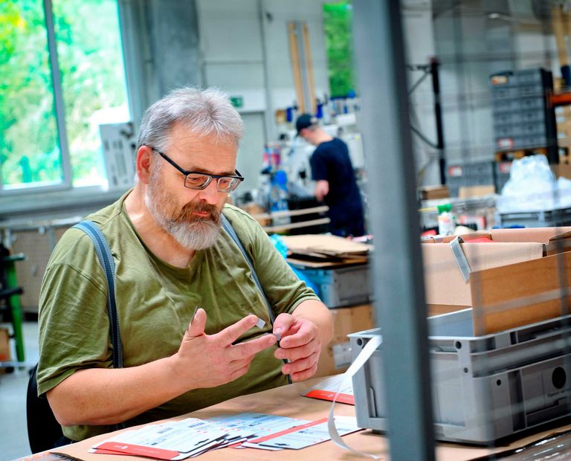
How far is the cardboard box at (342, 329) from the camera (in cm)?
345.9
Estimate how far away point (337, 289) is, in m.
3.47
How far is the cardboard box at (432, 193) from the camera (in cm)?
520.7
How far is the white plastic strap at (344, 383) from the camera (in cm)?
121.4
